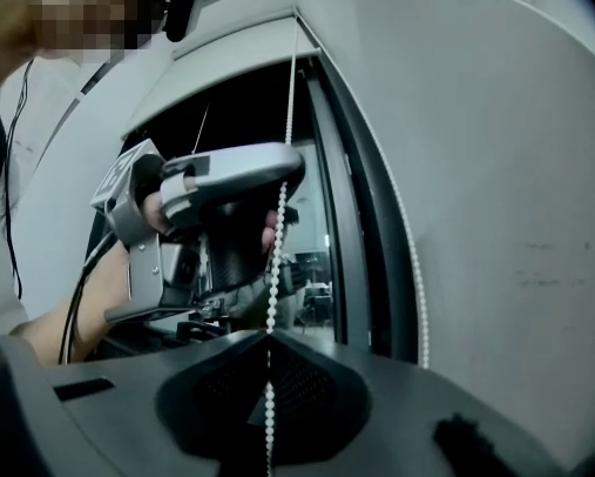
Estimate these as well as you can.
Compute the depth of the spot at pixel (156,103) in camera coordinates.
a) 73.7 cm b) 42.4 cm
b)
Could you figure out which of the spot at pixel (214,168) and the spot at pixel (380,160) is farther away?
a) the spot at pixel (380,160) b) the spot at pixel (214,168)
a)
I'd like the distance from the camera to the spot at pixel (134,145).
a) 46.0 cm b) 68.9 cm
a)
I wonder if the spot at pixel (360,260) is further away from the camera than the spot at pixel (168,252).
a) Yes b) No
a)
